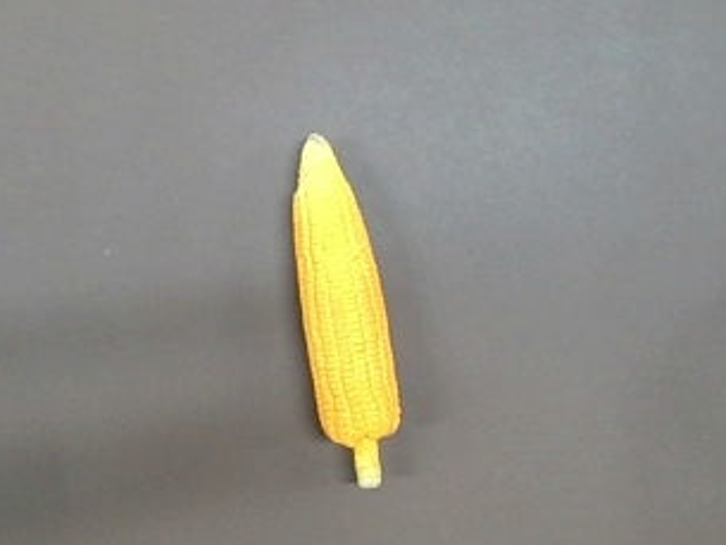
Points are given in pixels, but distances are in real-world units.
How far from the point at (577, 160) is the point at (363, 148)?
Roughly 12.9 cm.
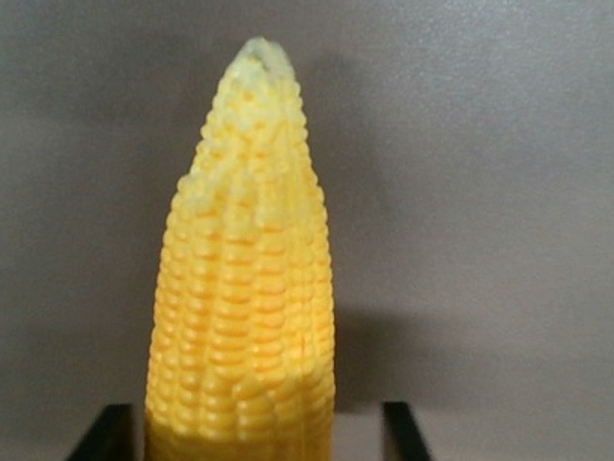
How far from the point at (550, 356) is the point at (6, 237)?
Roughly 15.6 cm.
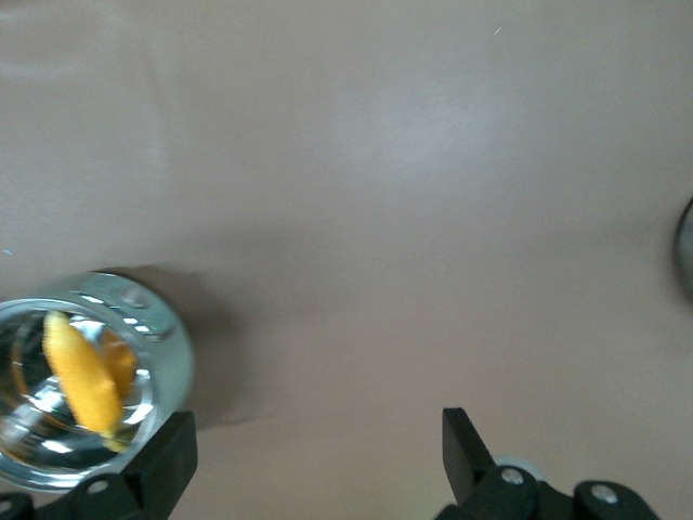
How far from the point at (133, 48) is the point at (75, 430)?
Roughly 50.5 cm.
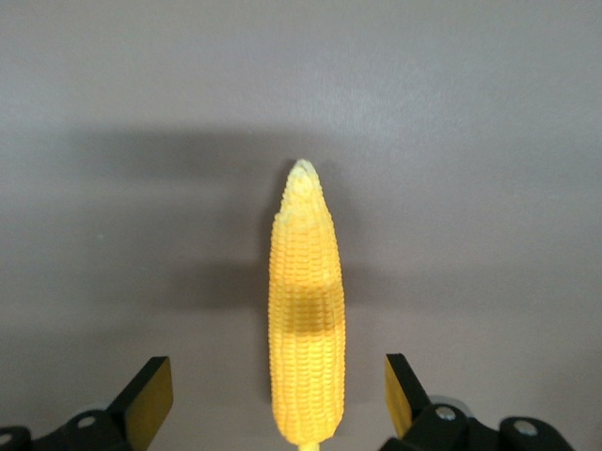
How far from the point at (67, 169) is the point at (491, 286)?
Roughly 29.0 cm.
